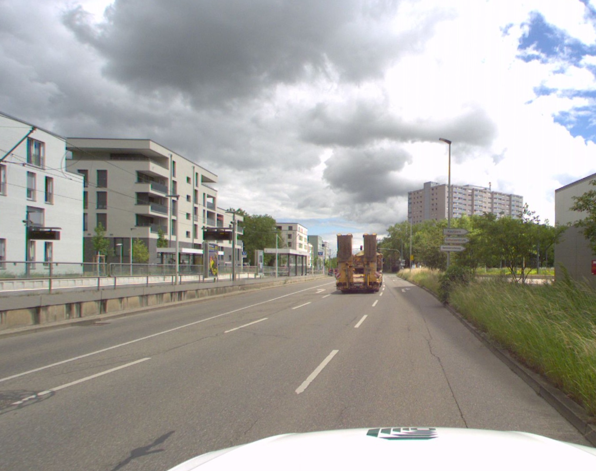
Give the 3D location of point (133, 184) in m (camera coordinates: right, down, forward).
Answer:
(-20.50, -6.31, 62.96)

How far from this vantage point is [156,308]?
58.0 feet

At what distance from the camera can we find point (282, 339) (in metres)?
9.56

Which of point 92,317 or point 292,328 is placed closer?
point 292,328

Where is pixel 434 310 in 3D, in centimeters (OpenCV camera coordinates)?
(493, 263, 1440)

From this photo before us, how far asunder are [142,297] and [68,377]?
11.0 metres

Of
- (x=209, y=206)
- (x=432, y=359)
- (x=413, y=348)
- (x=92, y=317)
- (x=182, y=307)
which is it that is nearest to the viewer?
(x=432, y=359)

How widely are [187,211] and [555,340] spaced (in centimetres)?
7209

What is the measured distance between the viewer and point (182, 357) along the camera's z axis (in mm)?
8105

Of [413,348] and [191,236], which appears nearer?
[413,348]

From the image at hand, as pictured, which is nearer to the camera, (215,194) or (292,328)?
(292,328)

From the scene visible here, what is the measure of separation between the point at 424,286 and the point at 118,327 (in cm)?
2139

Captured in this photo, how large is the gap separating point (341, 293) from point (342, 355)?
18244 mm

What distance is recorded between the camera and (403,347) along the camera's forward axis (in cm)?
782

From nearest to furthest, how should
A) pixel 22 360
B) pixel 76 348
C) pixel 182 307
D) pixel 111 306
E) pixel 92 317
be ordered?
pixel 22 360
pixel 76 348
pixel 92 317
pixel 111 306
pixel 182 307

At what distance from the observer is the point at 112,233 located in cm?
6318

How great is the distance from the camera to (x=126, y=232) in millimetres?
62765

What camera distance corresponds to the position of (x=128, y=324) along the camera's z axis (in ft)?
45.0

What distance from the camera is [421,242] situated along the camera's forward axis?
2196 inches

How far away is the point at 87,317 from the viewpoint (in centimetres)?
1454

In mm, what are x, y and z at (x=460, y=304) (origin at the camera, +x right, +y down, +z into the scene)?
(4702, 1962, 11402)

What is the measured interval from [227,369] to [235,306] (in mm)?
11409

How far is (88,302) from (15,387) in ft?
28.3
